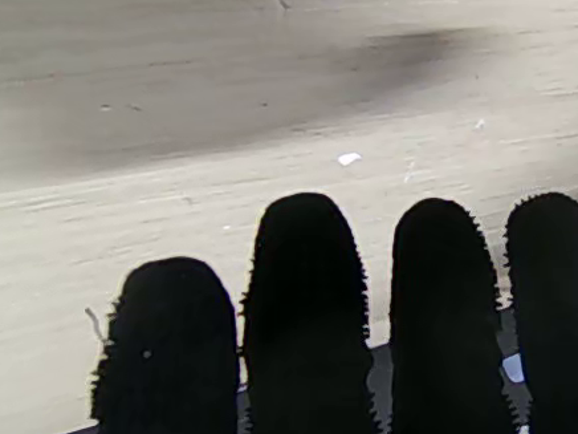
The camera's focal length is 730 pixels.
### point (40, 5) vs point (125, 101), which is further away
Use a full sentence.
Seen from the camera, of point (40, 5) and point (125, 101) the further one is point (125, 101).

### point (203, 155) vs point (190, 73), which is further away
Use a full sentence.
Seen from the camera, of point (203, 155) and point (190, 73) the further one is point (203, 155).

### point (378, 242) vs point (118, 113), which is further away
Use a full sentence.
Seen from the camera, of point (378, 242) and point (118, 113) the further one is point (378, 242).

